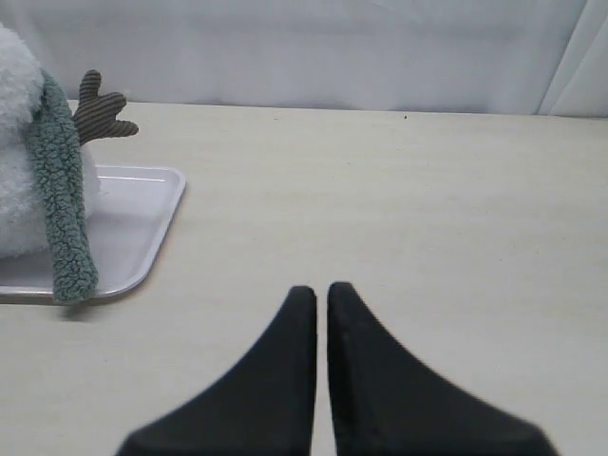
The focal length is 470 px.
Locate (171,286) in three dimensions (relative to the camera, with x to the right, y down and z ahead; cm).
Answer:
(-10.7, 6.2, 38.1)

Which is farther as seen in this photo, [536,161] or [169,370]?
[536,161]

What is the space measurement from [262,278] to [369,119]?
36.4cm

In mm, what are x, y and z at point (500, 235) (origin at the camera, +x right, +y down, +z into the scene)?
(192, 25, 460)

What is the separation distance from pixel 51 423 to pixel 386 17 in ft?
1.90

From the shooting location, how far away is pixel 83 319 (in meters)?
0.35

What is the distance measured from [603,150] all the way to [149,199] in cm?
57.9

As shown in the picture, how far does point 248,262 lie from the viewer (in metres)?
0.41

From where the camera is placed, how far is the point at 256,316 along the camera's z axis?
35.9 cm

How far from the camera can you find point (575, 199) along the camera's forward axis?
51.8cm

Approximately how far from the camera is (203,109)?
677 mm

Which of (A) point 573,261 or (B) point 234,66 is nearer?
(A) point 573,261

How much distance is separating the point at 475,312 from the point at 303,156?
284 millimetres

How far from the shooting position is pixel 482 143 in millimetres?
626

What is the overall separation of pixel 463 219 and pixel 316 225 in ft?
0.49

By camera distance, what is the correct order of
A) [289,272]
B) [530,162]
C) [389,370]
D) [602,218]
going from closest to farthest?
[389,370], [289,272], [602,218], [530,162]

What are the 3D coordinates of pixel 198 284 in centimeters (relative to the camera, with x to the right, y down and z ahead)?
(-8.6, 6.2, 38.4)

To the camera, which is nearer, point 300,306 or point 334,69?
point 300,306

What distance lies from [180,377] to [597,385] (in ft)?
0.93

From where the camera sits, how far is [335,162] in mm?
566

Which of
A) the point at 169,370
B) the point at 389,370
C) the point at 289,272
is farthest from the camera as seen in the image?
the point at 289,272

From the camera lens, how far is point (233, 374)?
0.248 ft

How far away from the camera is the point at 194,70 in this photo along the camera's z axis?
667 millimetres
